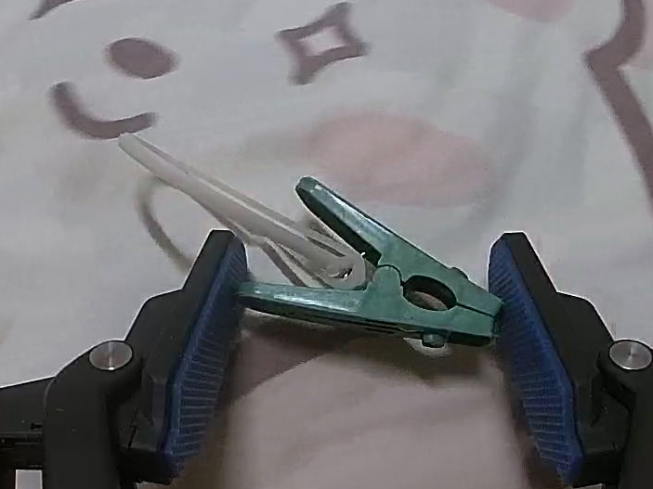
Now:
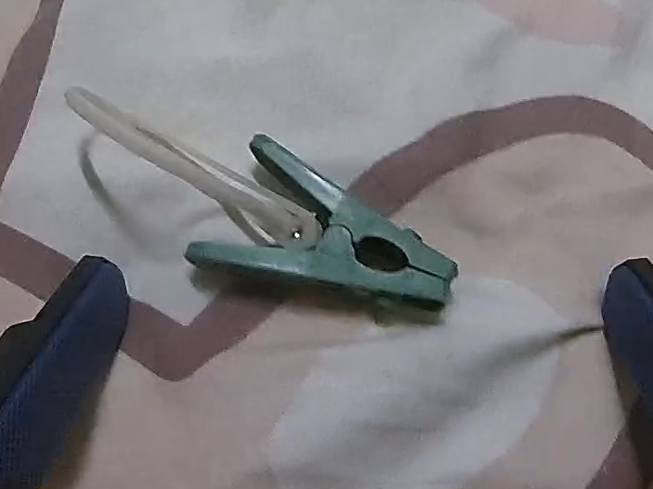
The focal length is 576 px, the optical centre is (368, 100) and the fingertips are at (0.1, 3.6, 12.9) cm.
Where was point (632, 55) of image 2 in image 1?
[496, 208]
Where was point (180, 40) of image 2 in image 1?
[3, 231]
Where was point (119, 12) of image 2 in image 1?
out of view
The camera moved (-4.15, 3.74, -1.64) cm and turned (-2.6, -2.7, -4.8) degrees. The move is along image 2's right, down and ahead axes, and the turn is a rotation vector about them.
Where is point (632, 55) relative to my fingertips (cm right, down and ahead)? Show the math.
Same point in image 1: (496, 208)
Lens distortion: large, but it mostly cancels out here
With the camera's turn undone = (496, 208) rotated by (2.6, 2.7, 4.8) degrees = (515, 194)
Disparity in y = 194 - 55 = 139 px
Pixels from centre = 194 - 100 = 94 px
Depth = (focal length * move down - pixels from centre * move ahead) / disparity = (576 * 3.74 - 94 * (-1.64)) / 139 = (2154.24 - (-154.16)) / 139 = 2308.4 / 139 = 16.6 cm
Right of the camera ≈ 8.2 cm
Down from the camera ≈ -1.4 cm
From the fingertips = (right, down, depth) - fingertips = (8.2, -1.4, 16.6) - (0.1, 3.6, 12.9) = (8.1, -5.0, 3.7) cm
Between the fingers? no
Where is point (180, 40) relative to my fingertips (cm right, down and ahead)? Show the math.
Same point in image 1: (3, 231)
Lens distortion: too large to triangulate
Depth by eye ≈ 14.9 cm
Right of the camera ≈ -5.1 cm
Down from the camera ≈ -1.6 cm
From the fingertips = (right, down, depth) - fingertips = (-5.1, -1.6, 14.9) - (0.1, 3.6, 12.9) = (-5.2, -5.2, 2.0) cm
Between the fingers? no
